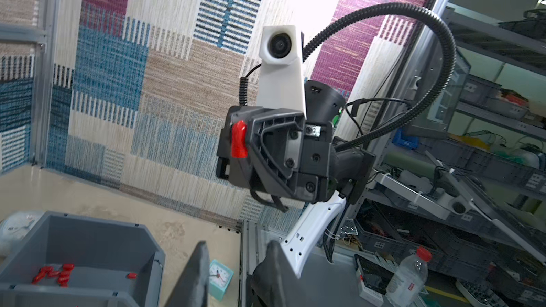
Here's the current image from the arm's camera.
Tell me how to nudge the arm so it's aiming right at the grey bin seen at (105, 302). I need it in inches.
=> The offset is 8.2 inches to the left and 12.1 inches down.
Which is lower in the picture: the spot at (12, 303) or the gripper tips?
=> In the picture, the spot at (12, 303) appears lower than the gripper tips.
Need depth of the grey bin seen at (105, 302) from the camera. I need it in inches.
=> Its depth is about 14.1 inches.
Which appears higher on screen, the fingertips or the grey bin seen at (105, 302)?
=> The fingertips are higher in the photo.
